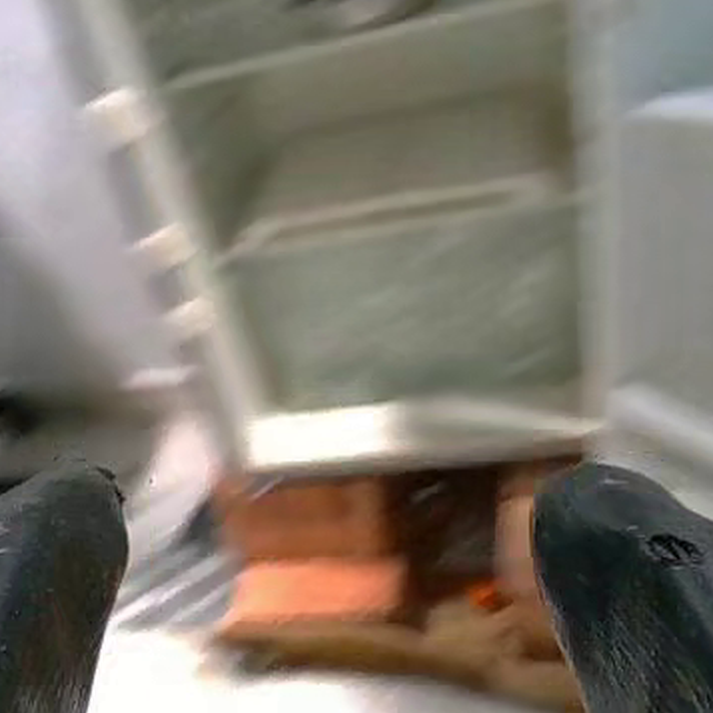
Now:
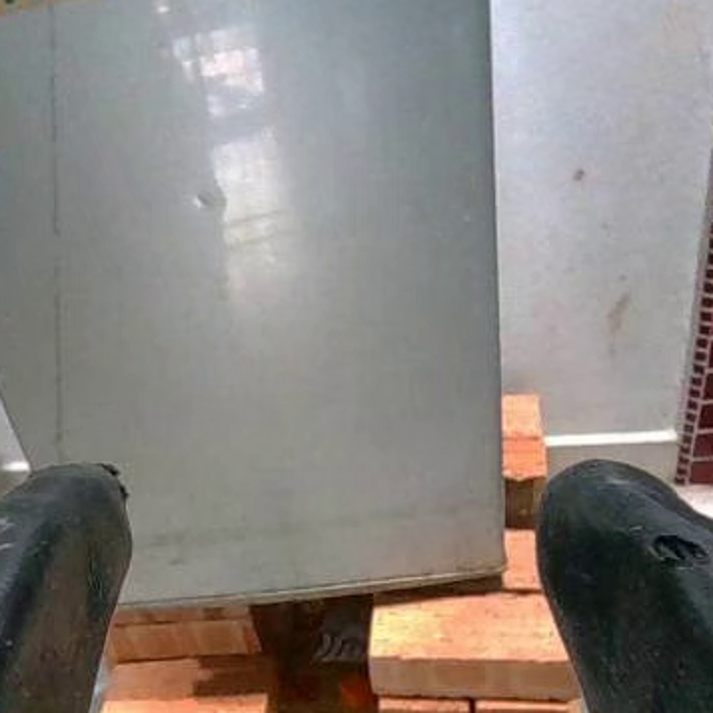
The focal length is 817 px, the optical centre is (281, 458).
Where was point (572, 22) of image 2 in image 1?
out of view
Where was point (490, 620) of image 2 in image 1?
hidden
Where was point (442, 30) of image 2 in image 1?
out of view
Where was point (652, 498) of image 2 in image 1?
on the gripper
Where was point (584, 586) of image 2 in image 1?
on the gripper
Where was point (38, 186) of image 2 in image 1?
[180, 76]
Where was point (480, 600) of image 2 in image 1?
hidden
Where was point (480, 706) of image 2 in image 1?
hidden
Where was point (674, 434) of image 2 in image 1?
out of view
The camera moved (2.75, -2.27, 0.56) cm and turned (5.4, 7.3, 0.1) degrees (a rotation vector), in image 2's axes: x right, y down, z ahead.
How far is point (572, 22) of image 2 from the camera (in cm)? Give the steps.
Match in image 1: out of view, so can't triangulate
Depth ≈ 86.1 cm
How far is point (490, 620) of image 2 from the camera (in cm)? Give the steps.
Match in image 1: hidden, so can't triangulate
Depth ≈ 79.2 cm
